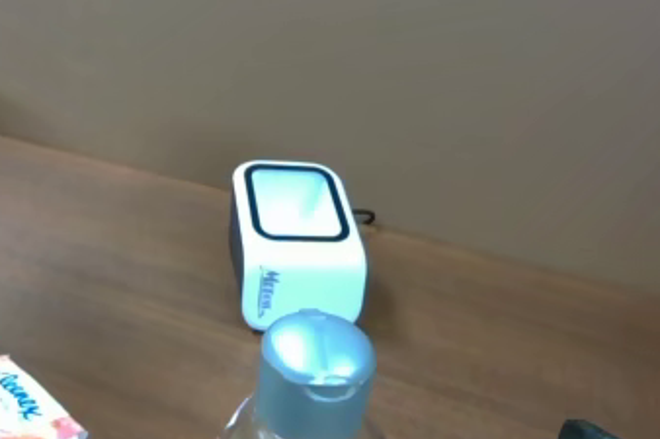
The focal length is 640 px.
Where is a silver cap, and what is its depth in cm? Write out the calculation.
Location: (319, 361)
Edge pixels: (260, 366), (368, 392)
Size in the image = sqrt((368 - 260)^2 + (392 - 366)^2) = 111 px
Real size ≈ 2.9 cm
Distance = focal length * real size / size in the image = 640 * 2.9 / 111 = 16.7 cm
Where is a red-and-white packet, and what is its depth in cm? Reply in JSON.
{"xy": [10, 436], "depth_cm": 19.8}
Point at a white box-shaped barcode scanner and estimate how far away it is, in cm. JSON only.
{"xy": [297, 250], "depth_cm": 44.5}
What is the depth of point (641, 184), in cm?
54.0
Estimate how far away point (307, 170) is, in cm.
51.1
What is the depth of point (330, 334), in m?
0.175
